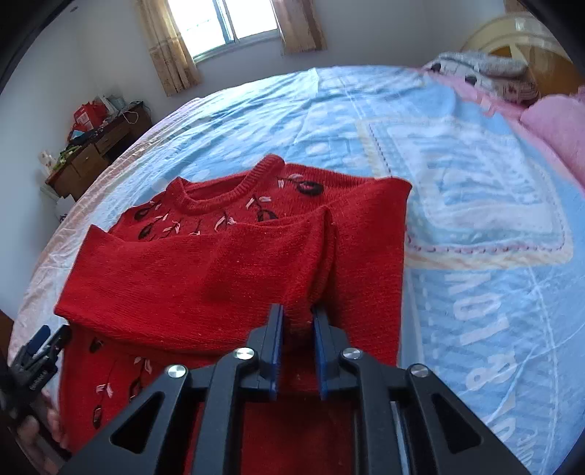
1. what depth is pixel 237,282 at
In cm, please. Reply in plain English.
Roughly 14.0 cm.
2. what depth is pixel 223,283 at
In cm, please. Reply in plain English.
Roughly 14.2 cm.
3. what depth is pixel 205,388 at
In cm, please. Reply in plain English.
Roughly 6.0 cm.
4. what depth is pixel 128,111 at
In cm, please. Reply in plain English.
Roughly 139.8 cm.
